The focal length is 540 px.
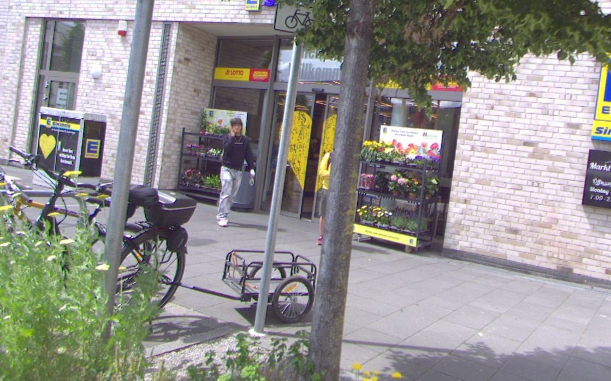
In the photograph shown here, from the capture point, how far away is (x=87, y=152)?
11.1 m

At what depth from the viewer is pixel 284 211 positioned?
11945 millimetres

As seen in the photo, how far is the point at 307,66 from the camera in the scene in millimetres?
11119

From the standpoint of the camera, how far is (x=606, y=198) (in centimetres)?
731

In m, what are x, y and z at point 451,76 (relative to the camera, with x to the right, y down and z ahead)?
(1.08, -0.82, 3.85)

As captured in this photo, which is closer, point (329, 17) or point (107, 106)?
point (329, 17)

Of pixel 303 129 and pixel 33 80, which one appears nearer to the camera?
pixel 303 129

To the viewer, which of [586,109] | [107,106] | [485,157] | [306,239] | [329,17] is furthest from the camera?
[107,106]

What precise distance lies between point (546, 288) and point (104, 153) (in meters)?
9.59

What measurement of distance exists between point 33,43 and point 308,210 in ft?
26.0

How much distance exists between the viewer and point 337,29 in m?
3.37

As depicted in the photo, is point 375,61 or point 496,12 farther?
point 375,61

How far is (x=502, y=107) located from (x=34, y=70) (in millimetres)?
11418

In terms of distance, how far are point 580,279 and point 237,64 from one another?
8995 mm

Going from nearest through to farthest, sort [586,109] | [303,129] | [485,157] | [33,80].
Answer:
1. [586,109]
2. [485,157]
3. [303,129]
4. [33,80]

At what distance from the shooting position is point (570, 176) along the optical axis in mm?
7667

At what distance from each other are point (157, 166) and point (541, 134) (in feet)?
25.7

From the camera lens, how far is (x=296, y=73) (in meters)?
11.2

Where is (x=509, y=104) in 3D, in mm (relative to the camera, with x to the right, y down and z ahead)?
(3193, -1286, 8083)

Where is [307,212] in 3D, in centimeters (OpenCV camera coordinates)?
(8, 49, 1244)

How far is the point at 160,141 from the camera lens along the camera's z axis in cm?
1188

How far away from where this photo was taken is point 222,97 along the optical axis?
42.8 feet

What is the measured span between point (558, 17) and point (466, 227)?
671 cm
